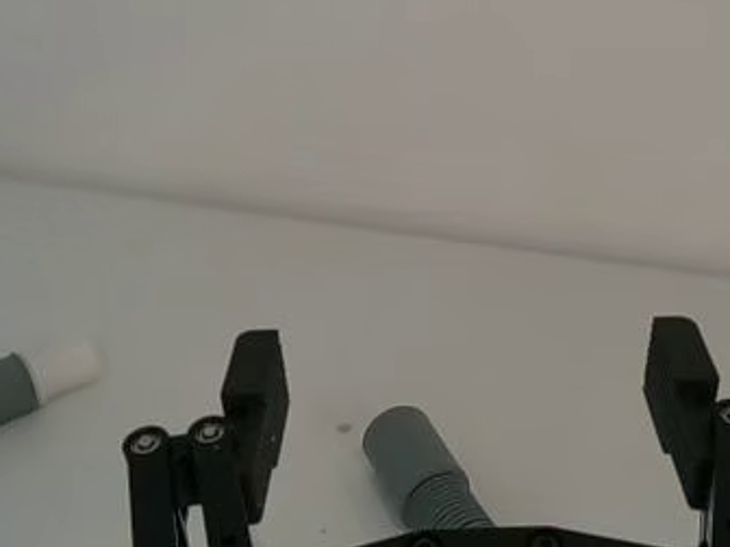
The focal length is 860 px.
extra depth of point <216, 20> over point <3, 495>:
0.118 meters
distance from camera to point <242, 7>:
0.438 meters
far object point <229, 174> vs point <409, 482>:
point <229, 174>
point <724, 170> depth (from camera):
0.412 meters
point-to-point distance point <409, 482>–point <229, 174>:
0.270 meters
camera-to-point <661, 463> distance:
0.333 meters
